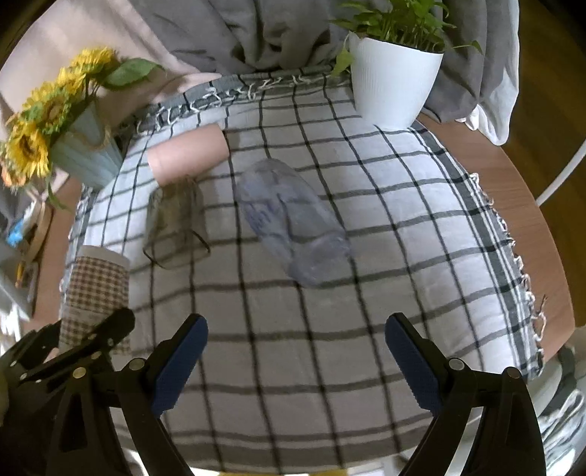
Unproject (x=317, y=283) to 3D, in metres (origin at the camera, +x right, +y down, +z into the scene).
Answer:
(0.024, 0.045, 0.225)

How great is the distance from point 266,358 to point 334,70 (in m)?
0.347

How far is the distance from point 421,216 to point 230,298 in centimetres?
23.7

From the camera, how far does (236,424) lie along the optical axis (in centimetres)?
16.6

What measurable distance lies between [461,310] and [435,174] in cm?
18.7

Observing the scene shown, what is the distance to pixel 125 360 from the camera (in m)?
0.200

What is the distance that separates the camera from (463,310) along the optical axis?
193mm

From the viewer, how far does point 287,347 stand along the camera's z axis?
0.200m

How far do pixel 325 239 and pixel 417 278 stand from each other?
11.7 cm

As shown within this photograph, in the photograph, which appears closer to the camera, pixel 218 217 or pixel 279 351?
pixel 279 351

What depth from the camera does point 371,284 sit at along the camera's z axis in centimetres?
21.9

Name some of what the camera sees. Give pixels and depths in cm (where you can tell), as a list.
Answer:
- sunflower vase [84,157]
- clear plastic cup [289,217]
- small mesh pouch [175,222]
- pink roll [187,151]: 26.1 cm
- white plant pot [390,82]: 24.3 cm

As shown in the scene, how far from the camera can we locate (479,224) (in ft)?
0.769

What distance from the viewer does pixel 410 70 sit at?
21.4 centimetres

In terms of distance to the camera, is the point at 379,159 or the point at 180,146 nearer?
the point at 180,146

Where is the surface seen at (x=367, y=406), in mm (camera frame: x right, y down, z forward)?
(69, 155, 165)

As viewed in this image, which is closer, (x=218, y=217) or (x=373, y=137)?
(x=218, y=217)

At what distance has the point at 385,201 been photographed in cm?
26.2
